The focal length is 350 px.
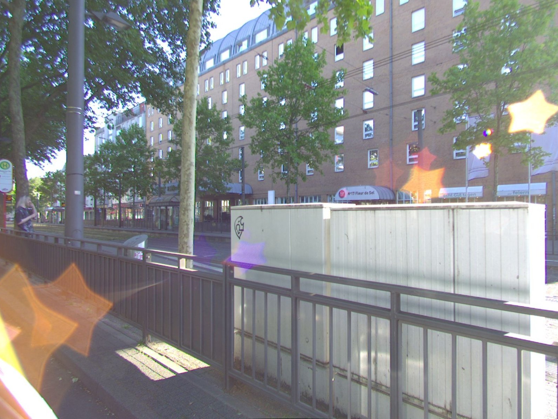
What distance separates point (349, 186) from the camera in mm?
33744

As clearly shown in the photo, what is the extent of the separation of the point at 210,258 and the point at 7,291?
7.37 m

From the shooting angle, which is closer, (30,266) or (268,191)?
(30,266)

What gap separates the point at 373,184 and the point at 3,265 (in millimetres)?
27644

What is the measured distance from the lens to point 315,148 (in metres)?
19.1

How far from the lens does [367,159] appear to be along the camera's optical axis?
32.5m

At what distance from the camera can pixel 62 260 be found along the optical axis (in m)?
5.79

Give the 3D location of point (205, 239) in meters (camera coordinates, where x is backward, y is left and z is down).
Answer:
(-23.26, 4.84, 1.91)

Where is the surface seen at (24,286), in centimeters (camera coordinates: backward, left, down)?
(-685, 485, 144)

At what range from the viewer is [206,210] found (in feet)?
171

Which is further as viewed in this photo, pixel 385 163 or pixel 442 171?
pixel 385 163

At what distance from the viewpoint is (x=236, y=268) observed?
1105 cm

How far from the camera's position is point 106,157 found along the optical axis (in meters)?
45.9

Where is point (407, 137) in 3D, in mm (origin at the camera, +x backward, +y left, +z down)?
(-29577, -11084, -6000)

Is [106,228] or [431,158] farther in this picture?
[106,228]

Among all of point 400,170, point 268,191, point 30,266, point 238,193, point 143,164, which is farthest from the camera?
point 268,191

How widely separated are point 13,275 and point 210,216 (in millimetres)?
42988

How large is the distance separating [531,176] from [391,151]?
10.7 metres

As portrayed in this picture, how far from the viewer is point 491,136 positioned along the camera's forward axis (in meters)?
13.6

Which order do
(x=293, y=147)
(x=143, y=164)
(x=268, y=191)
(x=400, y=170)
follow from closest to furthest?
1. (x=293, y=147)
2. (x=400, y=170)
3. (x=143, y=164)
4. (x=268, y=191)

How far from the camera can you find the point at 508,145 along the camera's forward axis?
11.8m

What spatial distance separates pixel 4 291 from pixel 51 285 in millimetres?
722

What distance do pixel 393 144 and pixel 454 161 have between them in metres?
5.52
